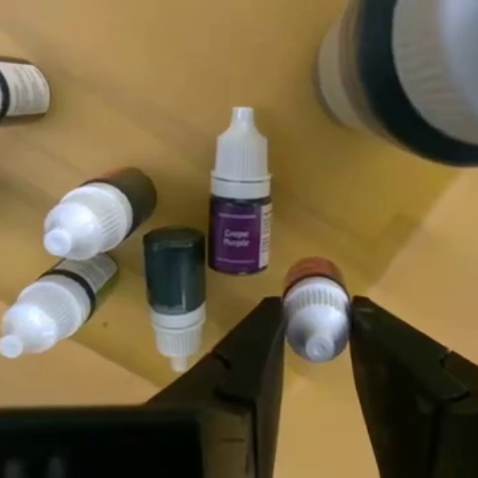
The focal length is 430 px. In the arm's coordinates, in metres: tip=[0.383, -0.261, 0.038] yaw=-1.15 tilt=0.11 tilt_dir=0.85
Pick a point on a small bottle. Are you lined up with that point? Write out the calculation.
Small bottle: at (100, 213)
Going straight down, the gripper lands at: (319, 314)
Offset right in the image ≈ -0.057 m
Offset up in the image ≈ 0.025 m
Image right, in the arm's axes = (cos(yaw), sin(yaw)) = (cos(-1.15), sin(-1.15)) = (0.408, -0.913)
Image up, in the arm's axes = (-sin(yaw), cos(yaw)) = (0.913, 0.408)
Move = offset right × image right + offset up × image up = -0.057 × (0.408, -0.913) + 0.025 × (0.913, 0.408) = (0.000, 0.062) m
Target = tip + move = (0.383, -0.261) + (0.000, 0.062) = (0.383, -0.199) m
Length of the move = √(0.000² + 0.062²) = 0.062 m
Lined up (within 0.02 m)? 0.062 ≥ 0.02, so no
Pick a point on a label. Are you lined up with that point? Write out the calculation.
Label: at (240, 218)
Going straight down, the gripper lands at: (319, 314)
Offset right in the image ≈ -0.021 m
Offset up in the image ≈ 0.021 m
Image right, in the arm's axes = (cos(yaw), sin(yaw)) = (cos(-1.15), sin(-1.15)) = (0.408, -0.913)
Image up, in the arm's axes = (-sin(yaw), cos(yaw)) = (0.913, 0.408)
Move = offset right × image right + offset up × image up = -0.021 × (0.408, -0.913) + 0.021 × (0.913, 0.408) = (0.011, 0.028) m
Target = tip + move = (0.383, -0.261) + (0.011, 0.028) = (0.394, -0.233) m
Length of the move = √(0.011² + 0.028²) = 0.030 m
Lined up (within 0.02 m)? 0.030 ≥ 0.02, so no
